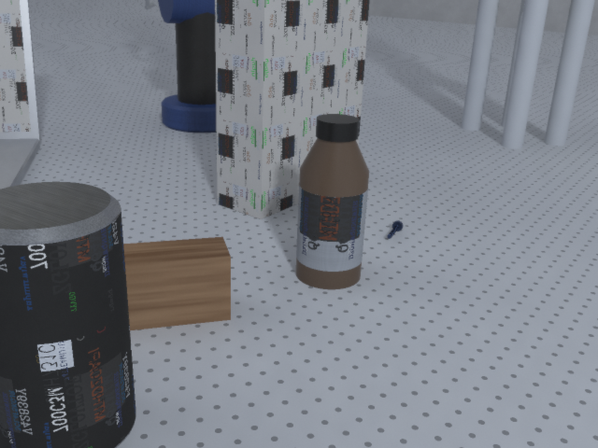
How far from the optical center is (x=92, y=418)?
285 millimetres

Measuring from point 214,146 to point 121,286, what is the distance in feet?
1.787

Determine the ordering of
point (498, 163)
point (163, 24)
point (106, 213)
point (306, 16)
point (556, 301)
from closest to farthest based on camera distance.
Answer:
point (106, 213)
point (556, 301)
point (306, 16)
point (498, 163)
point (163, 24)

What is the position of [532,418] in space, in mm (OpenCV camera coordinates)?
(126, 105, 340)

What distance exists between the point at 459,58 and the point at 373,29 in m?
0.765

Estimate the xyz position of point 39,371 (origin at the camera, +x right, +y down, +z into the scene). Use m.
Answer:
(-0.109, 0.063, 0.266)

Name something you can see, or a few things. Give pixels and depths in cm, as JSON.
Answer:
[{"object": "bottle", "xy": [332, 205], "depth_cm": 44.1}]

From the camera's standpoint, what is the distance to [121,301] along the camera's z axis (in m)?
0.285

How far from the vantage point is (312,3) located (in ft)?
1.845

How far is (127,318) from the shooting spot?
297mm

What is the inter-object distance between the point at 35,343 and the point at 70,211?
0.057 meters

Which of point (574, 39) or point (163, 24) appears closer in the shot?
point (574, 39)

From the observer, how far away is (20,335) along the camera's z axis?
0.259 metres

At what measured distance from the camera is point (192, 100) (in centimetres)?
87.5

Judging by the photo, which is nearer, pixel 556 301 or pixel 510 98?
pixel 556 301

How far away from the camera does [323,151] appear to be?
43.7 cm

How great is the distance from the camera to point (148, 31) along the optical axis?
204.0 cm

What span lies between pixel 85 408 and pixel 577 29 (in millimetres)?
785
